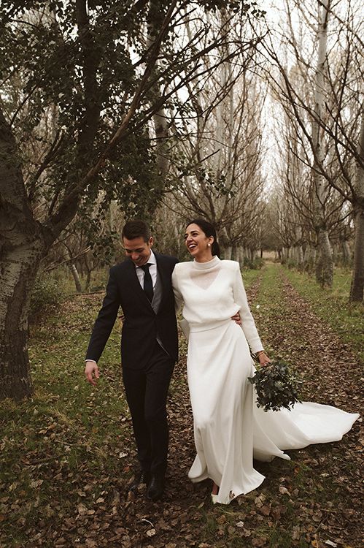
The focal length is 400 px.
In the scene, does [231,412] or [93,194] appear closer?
[231,412]

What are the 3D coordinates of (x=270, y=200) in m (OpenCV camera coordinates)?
(13.24, -10.90, 58.88)

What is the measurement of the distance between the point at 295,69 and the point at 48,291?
15.6 meters

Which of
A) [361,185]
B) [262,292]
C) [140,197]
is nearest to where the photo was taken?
[140,197]

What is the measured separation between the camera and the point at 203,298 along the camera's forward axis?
3674 millimetres

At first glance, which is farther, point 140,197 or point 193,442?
point 140,197

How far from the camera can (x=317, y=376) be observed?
6.73 metres

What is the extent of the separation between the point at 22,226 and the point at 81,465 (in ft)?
9.59

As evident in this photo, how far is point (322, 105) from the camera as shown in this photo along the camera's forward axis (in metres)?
14.0

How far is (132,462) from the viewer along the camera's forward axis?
4375 millimetres

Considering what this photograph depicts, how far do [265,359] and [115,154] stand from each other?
3262 millimetres

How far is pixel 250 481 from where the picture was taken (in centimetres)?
362

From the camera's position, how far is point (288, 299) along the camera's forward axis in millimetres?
16047

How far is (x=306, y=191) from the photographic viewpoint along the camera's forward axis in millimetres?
25344

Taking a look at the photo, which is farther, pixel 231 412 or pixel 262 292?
pixel 262 292

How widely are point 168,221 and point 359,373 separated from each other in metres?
22.0

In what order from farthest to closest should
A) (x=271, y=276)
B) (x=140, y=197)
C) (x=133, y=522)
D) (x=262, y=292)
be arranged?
(x=271, y=276) → (x=262, y=292) → (x=140, y=197) → (x=133, y=522)

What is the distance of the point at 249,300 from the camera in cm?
1592

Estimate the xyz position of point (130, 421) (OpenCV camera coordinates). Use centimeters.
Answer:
(-69, 196, 524)

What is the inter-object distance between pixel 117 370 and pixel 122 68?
4.96 m

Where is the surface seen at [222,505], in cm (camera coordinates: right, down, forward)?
(35, 199, 342)

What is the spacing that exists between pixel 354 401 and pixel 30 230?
5.01m

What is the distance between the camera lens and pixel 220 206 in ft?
58.9
